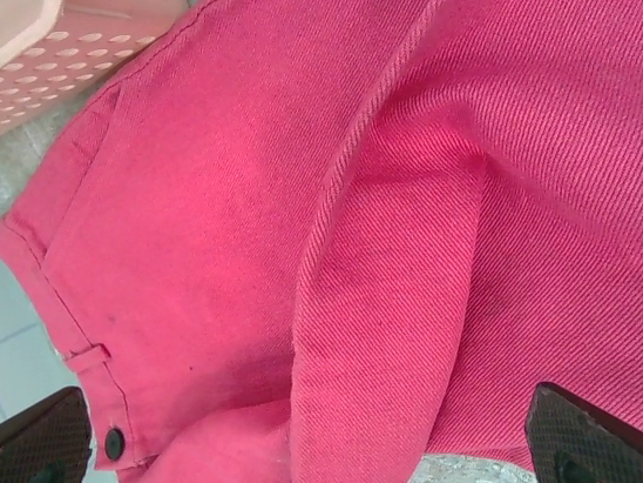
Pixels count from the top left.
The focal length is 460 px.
how far away is the spot at (542, 173) from the camera in this shot
Answer in mm.
Answer:
roughly 148 mm
What's the 3D distance the dark button at (115, 442) to the spot at (175, 125)? Answer in mm.
Answer:
roughly 224 mm
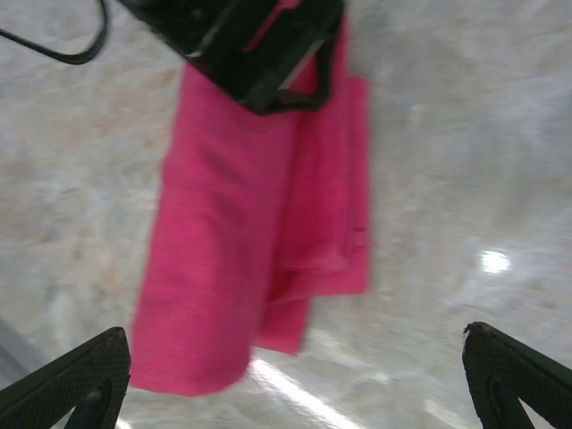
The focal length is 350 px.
how far away is the long pants at (231, 250) from the camera in this shot
Answer in mm.
Answer:
roughly 185 mm
What's the 3D distance the spot at (377, 108) to the long pants at (231, 250)? Answer in mm.
Answer:
roughly 154 mm
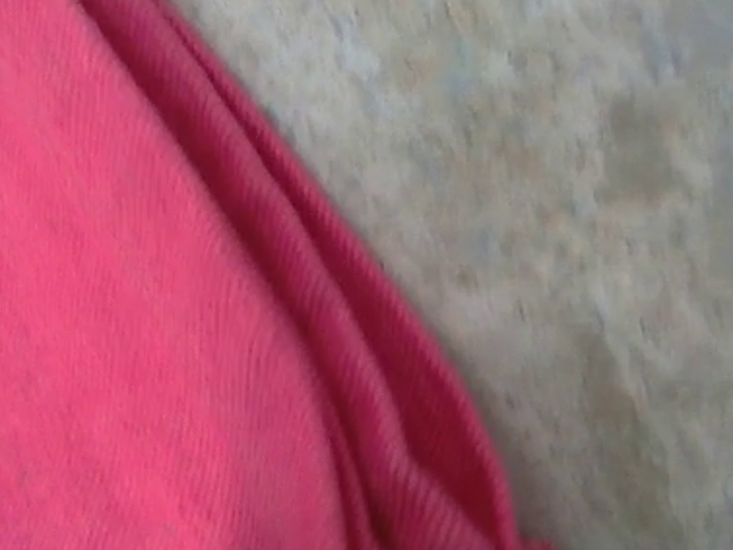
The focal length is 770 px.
how far away is the hem at (322, 314) from the camera in this shot
Answer in mm.
Answer:
roughly 97 mm
What's the 3D distance the spot at (94, 303) to the hem at (322, 314)? Answer in mm.
Answer:
roughly 37 mm
